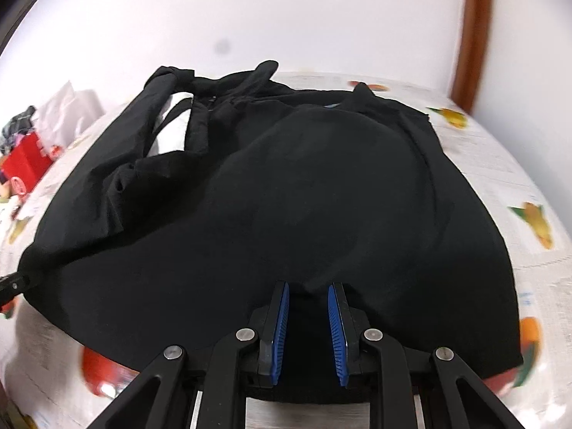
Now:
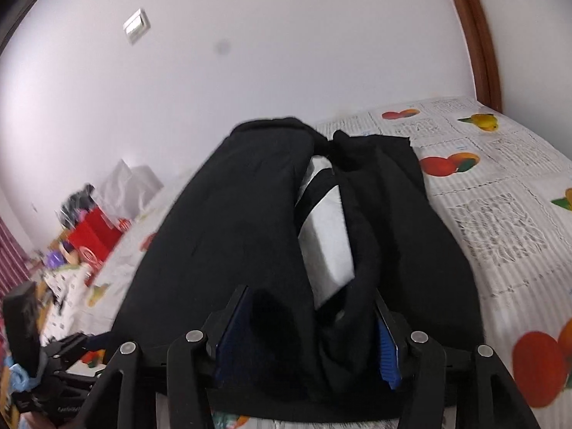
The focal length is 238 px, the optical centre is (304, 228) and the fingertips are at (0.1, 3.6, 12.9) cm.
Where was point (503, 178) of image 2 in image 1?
[464, 173]
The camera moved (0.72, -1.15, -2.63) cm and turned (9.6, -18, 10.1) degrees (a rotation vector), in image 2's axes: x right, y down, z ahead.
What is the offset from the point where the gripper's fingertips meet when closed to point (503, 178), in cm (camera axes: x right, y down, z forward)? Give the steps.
Same point in image 1: (464, 173)
Lens distortion: too large to triangulate
Estimated depth ≈ 19.0 cm
Right of the camera ≈ 22.2 cm
Down from the camera ≈ -5.5 cm
From the fingertips = (right, down, depth) - fingertips = (22.2, -5.5, 19.0) - (0.1, 3.6, 12.9) = (22.1, -9.1, 6.1) cm
Between the fingers? no
